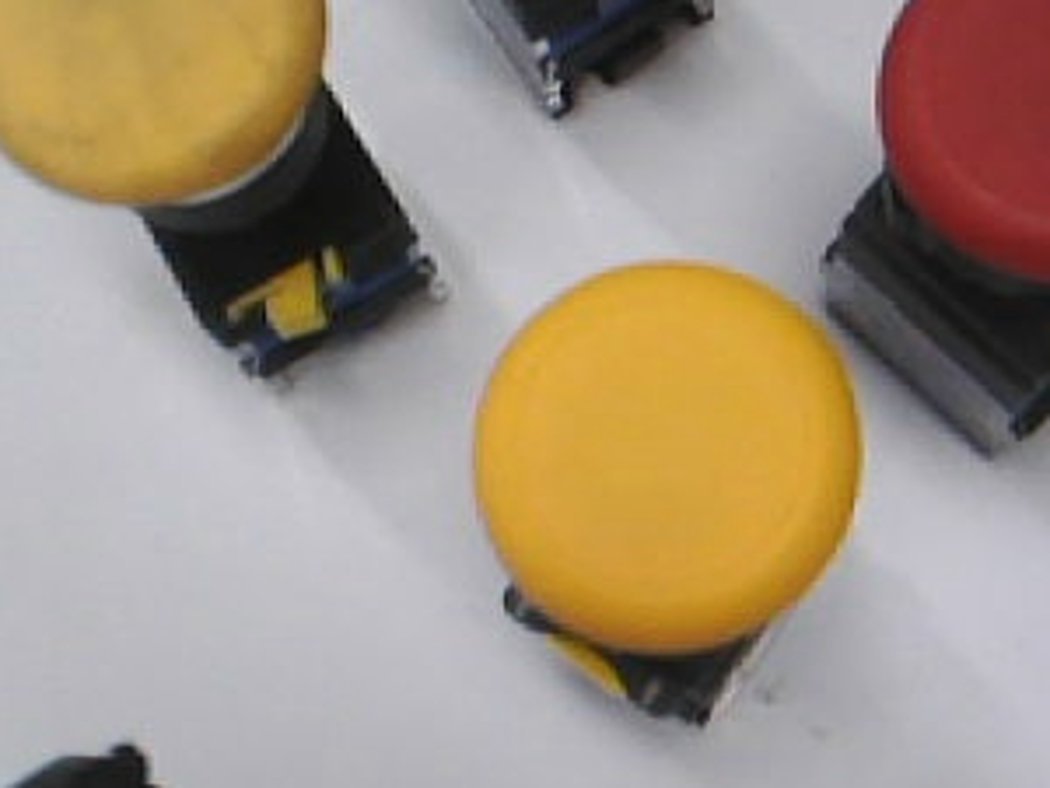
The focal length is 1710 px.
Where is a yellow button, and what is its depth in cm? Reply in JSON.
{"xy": [670, 439], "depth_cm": 16.5}
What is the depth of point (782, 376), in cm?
16.6
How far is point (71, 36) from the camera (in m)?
0.177
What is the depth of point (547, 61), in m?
0.235
